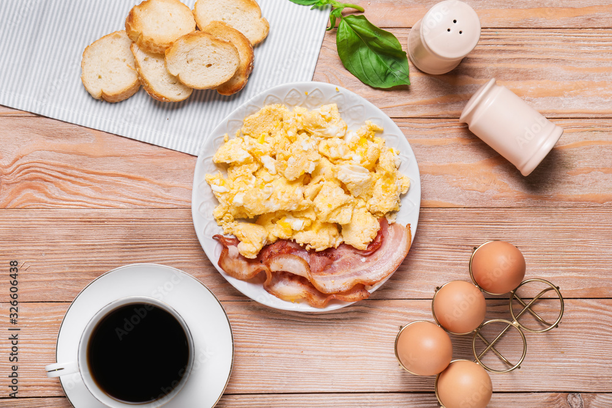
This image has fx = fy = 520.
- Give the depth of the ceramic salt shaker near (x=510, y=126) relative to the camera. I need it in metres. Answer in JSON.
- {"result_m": 0.431}
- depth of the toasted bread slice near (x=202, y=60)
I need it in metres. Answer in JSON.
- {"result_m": 0.439}
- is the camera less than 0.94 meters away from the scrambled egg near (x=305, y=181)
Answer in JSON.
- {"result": true}
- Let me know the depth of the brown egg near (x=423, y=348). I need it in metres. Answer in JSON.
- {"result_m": 0.410}
